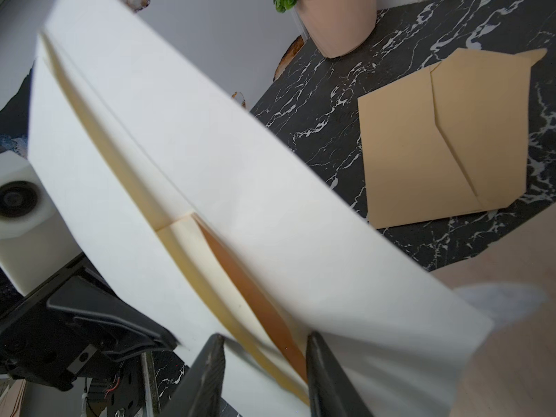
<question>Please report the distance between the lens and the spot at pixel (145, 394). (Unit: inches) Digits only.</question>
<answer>12.8</answer>
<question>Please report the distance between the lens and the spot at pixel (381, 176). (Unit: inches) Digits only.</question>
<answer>11.4</answer>
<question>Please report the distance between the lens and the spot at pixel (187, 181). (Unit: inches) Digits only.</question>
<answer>2.6</answer>
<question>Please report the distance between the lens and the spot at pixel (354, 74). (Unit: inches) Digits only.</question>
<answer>16.2</answer>
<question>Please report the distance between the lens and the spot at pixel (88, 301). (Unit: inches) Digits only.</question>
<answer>5.1</answer>
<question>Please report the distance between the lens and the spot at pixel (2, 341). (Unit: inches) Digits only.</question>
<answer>4.6</answer>
